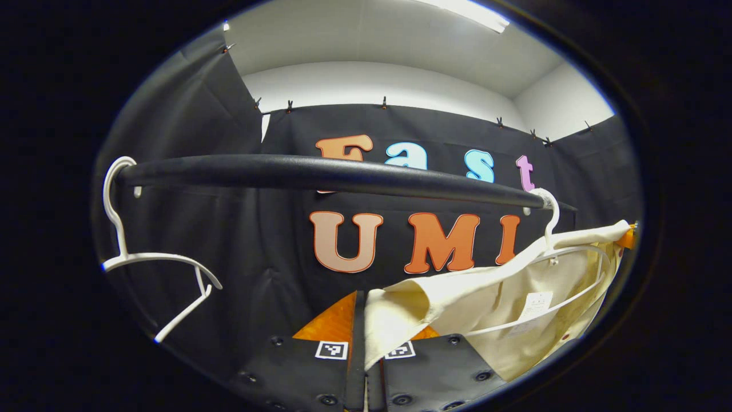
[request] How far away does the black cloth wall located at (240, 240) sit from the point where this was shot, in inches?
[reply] 24.4 in.
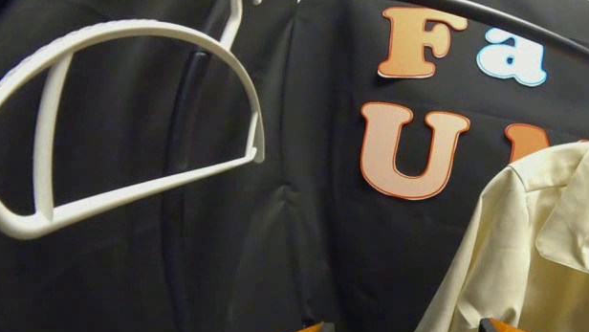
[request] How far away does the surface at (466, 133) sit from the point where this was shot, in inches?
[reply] 29.5 in.
